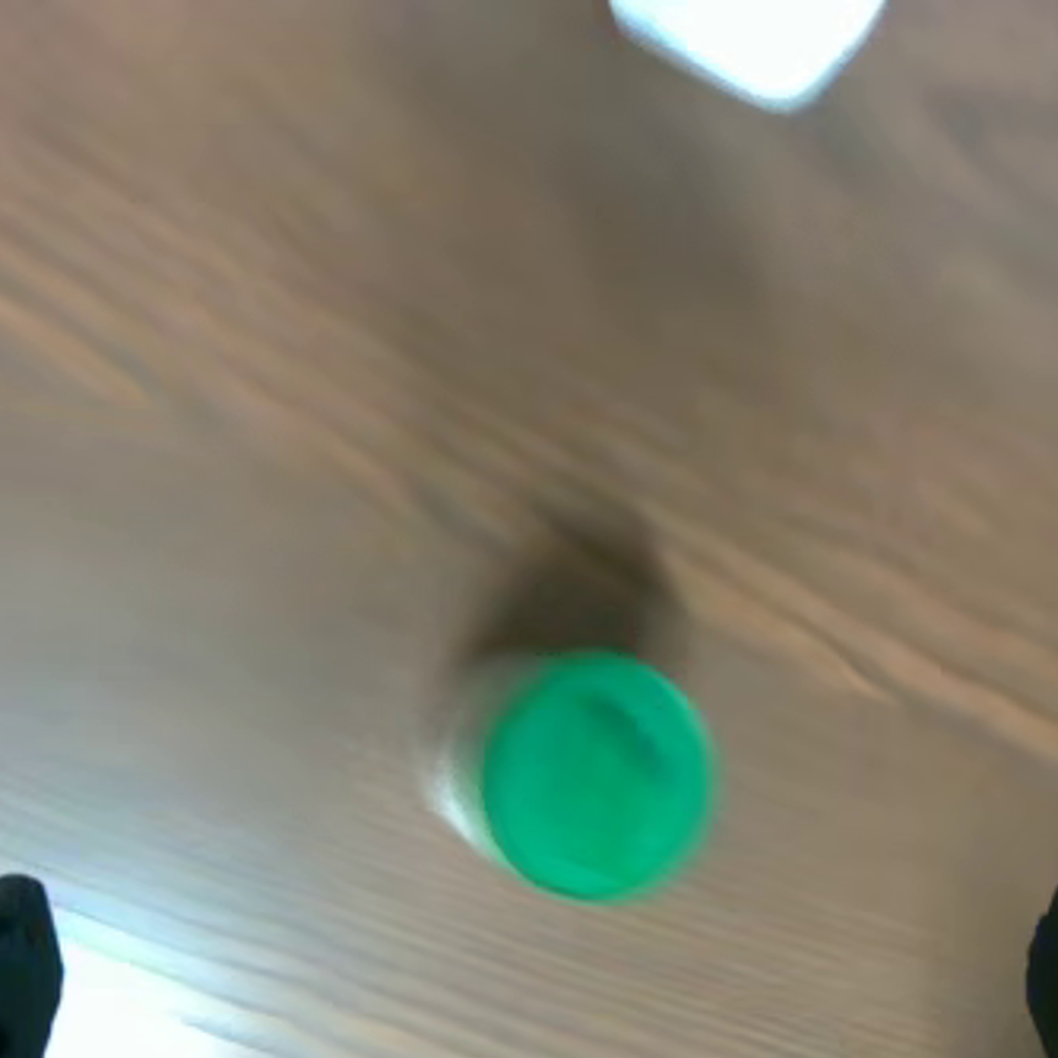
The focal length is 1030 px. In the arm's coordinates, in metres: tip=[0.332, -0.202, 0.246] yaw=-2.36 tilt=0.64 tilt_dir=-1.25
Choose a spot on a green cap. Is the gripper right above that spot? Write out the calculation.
Green cap: at (593, 745)
Spot straight below the gripper: (292, 751)
Gap right in the picture ≈ 0.073 m
Gap up in the picture ≈ 0.007 m
Picture right, in the arm's axes = (cos(yaw), sin(yaw)) = (cos(-2.36), sin(-2.36)) = (-0.710, -0.704)
Picture up, in the arm's axes = (-sin(yaw), cos(yaw)) = (0.704, -0.710)
Move = gap right × picture right + gap up × picture up = 0.073 × (-0.710, -0.704) + 0.007 × (0.704, -0.710) = (-0.047, -0.056) m
New position = tip + move = (0.332, -0.202) + (-0.047, -0.056) = (0.285, -0.258) m
Distance to move = √((-0.047)² + (-0.056)²) = 0.073 m
Lined up (within 0.02 m)? 0.073 ≥ 0.02, so no
